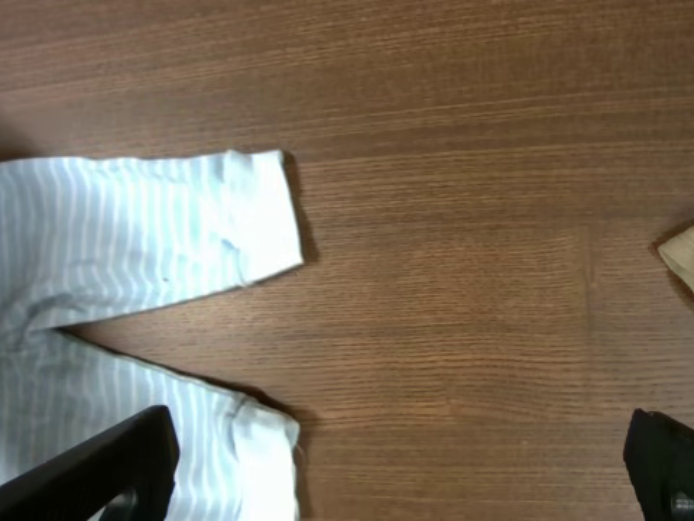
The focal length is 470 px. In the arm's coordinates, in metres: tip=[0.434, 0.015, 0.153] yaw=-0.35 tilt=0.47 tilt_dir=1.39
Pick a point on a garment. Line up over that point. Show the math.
Garment: at (96, 239)
Spot straight below the gripper: (438, 332)
Gap right in the image: about -0.208 m
Gap up in the image: about 0.051 m
Image right, in the arm's axes = (cos(yaw), sin(yaw)) = (cos(-0.35), sin(-0.35)) = (0.939, -0.343)
Image up, in the arm's axes = (-sin(yaw), cos(yaw)) = (0.343, 0.939)
Move = gap right * image right + gap up * image up = -0.208 * (0.939, -0.343) + 0.051 * (0.343, 0.939) = (-0.178, 0.119) m
Target = tip + move = (0.434, 0.015) + (-0.178, 0.119) = (0.256, 0.134) m
Distance to move = sqrt((-0.178)^2 + 0.119^2) = 0.214 m
Already lined up (within 0.02 m)? 0.214 >= 0.02, so no
